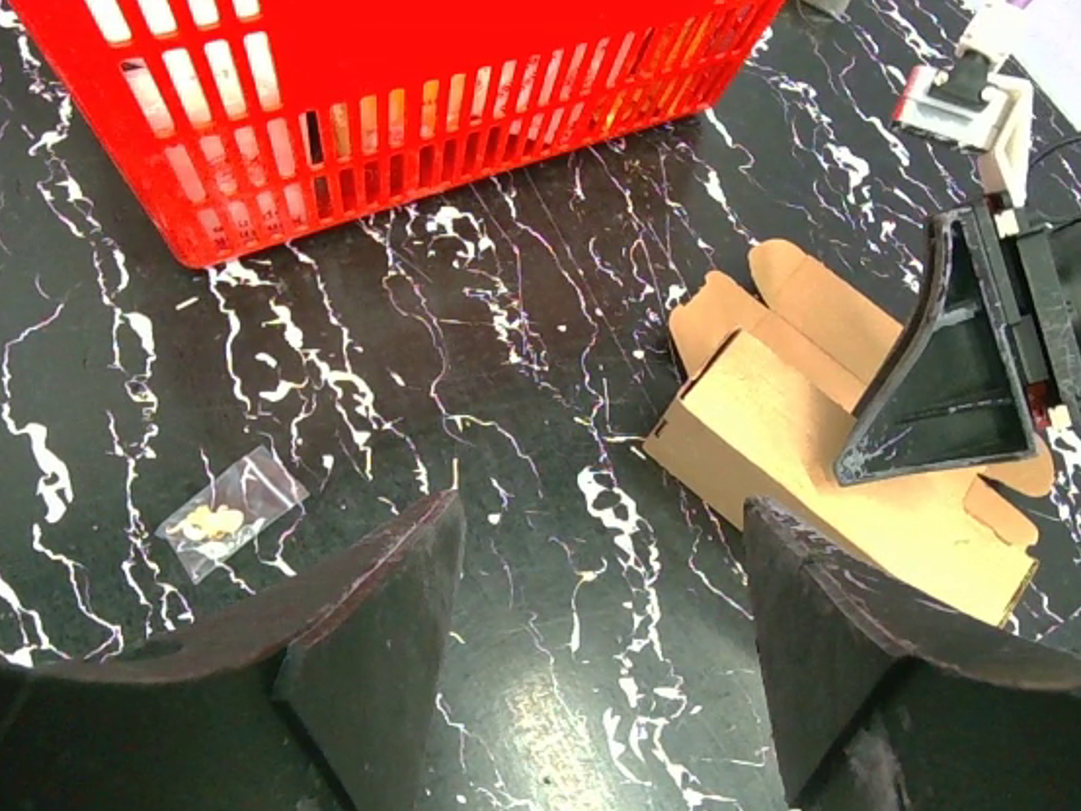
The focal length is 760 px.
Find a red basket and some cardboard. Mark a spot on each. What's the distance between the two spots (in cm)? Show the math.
Red basket: at (280, 88), depth ~ 32.6 cm
Cardboard: at (756, 425), depth ~ 35.6 cm
Offset in the image plane ~ 25.7 cm
Depth offset = 35.6 - 32.6 = 3.0 cm
Distance = sqrt(offset in the image plane**2 + depth offset**2) = sqrt(25.7**2 + 3.0**2) = 25.9 cm
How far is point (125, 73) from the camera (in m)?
0.281
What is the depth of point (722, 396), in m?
0.359
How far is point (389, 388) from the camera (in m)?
0.416
